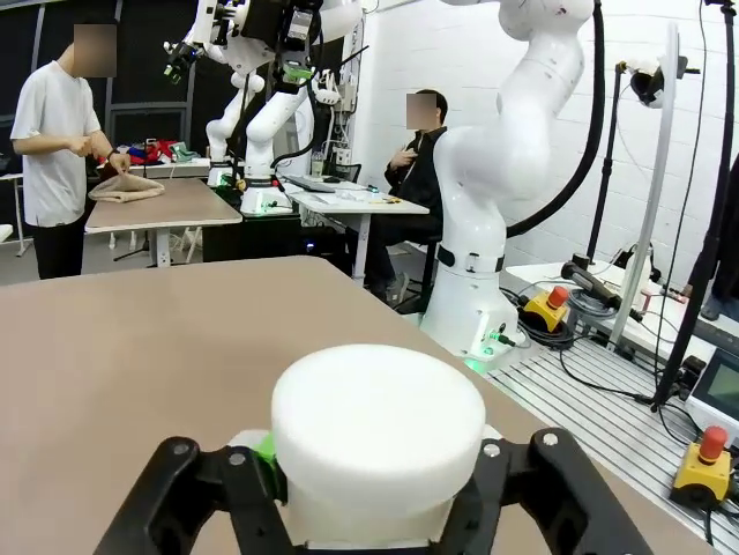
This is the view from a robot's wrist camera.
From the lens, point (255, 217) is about 5.2 feet away.
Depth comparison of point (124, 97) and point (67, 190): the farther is point (124, 97).
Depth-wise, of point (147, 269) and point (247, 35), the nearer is point (247, 35).
